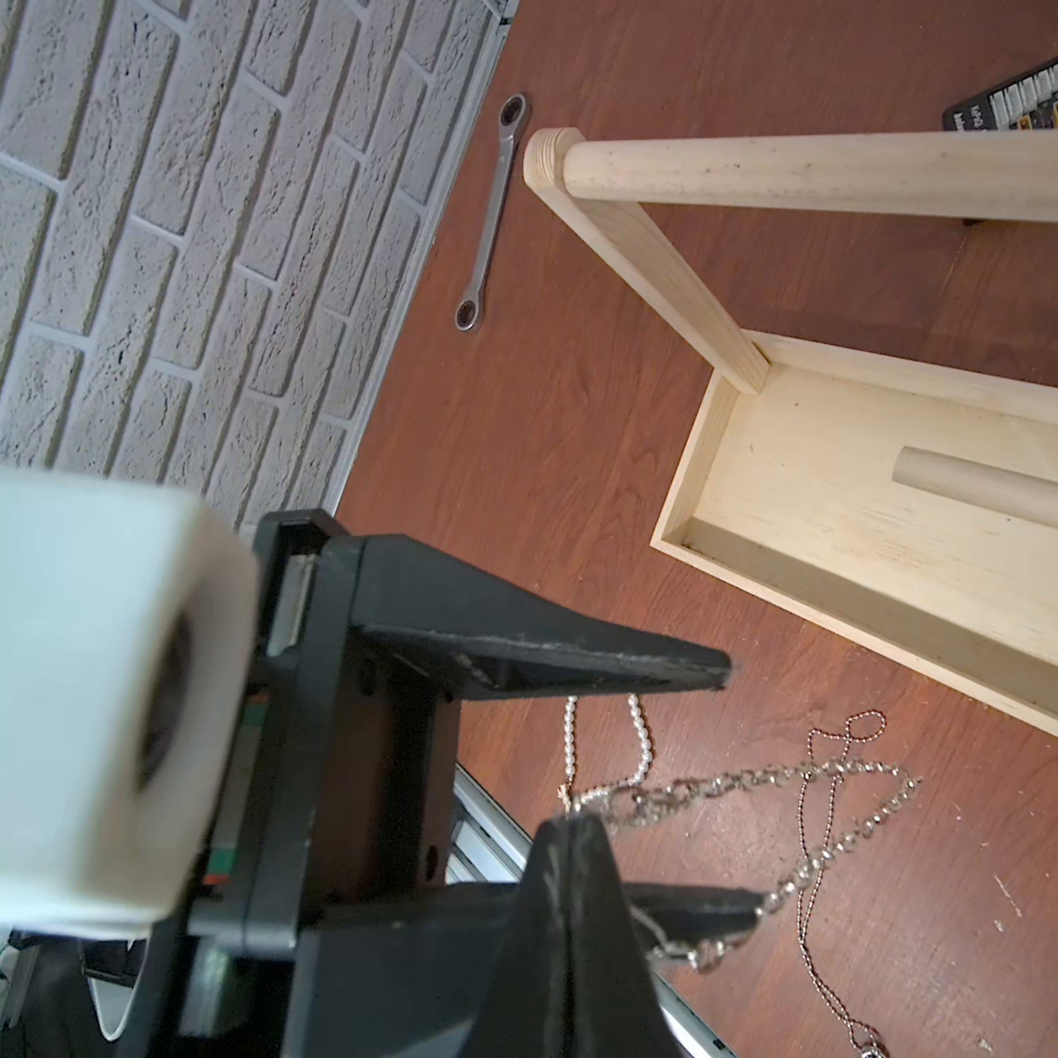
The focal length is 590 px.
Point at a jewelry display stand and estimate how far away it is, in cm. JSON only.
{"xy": [854, 512], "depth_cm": 37.2}
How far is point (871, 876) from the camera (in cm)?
34.3
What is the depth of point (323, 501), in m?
0.743
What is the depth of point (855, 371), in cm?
37.1
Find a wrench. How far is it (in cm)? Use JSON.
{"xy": [513, 115], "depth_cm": 59.6}
